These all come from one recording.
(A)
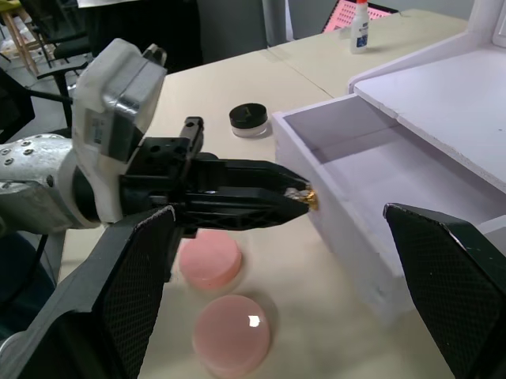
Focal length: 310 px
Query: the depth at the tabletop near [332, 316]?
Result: About 224 mm from the camera.
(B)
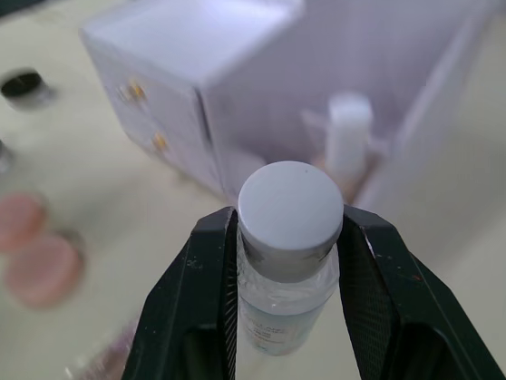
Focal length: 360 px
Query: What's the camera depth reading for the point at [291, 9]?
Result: About 272 mm.
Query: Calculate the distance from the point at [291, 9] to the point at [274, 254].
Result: It comes to 250 mm.
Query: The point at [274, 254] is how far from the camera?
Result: Looks like 76 mm.
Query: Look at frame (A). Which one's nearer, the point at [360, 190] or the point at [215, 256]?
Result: The point at [360, 190] is closer to the camera.
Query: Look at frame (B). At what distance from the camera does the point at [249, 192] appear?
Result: Somewhere near 83 mm.
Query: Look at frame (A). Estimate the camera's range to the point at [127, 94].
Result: It's 126 mm away.
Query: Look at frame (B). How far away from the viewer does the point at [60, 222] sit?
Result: Roughly 315 mm from the viewpoint.
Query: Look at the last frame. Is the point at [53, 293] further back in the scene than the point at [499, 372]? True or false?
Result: True
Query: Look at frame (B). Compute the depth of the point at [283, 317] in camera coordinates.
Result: It's about 93 mm away.
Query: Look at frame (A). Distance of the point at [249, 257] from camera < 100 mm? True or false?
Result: False
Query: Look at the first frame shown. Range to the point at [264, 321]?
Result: 222 mm or so.
